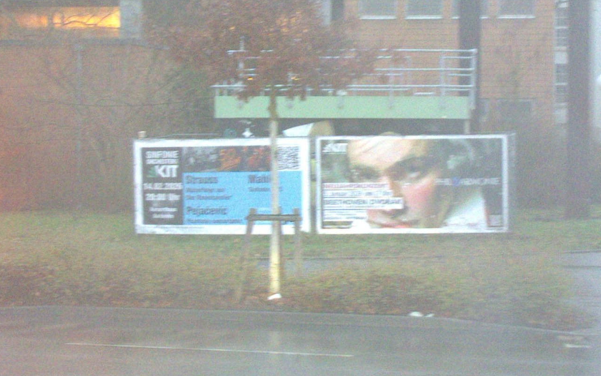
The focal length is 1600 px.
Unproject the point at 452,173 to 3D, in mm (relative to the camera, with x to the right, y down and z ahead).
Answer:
(2723, -252, 28802)

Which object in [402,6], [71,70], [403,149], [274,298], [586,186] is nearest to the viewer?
[274,298]

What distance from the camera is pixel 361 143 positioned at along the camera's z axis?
28.7 m

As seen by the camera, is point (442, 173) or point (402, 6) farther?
point (402, 6)

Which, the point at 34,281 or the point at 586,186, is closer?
the point at 34,281

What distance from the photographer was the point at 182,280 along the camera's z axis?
781 inches

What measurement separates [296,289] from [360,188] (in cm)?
886

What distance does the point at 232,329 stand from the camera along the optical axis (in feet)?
63.2

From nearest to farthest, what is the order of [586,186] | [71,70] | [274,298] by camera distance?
[274,298] < [586,186] < [71,70]

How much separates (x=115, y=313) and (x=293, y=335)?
7.20 feet

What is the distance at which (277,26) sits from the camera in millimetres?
19079

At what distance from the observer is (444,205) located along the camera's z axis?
2877cm

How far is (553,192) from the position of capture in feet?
133

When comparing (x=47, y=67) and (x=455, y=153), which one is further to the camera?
(x=47, y=67)

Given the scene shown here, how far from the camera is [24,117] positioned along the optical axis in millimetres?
44799

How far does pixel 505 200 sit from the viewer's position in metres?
28.9

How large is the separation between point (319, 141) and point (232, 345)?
9788 mm

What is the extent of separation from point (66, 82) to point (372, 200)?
1781 cm

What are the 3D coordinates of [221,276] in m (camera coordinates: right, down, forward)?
(-0.96, 1.07, 19.48)

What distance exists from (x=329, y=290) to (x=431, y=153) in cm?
1016

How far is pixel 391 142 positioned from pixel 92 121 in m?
17.4

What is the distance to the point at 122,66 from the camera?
4441 cm

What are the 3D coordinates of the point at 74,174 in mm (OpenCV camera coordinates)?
(-6307, -384, 44625)
